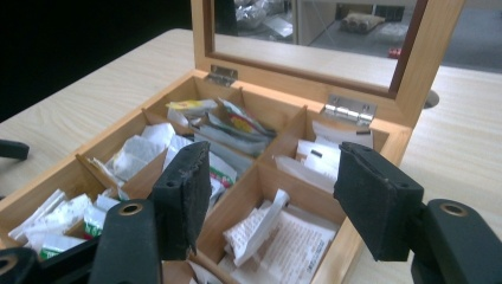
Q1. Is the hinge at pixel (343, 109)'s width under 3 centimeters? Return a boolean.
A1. true

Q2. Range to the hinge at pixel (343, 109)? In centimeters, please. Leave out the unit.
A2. 20.4

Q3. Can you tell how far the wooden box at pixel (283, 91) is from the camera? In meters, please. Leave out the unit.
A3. 0.233

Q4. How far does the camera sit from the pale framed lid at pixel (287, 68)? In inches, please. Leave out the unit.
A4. 9.1

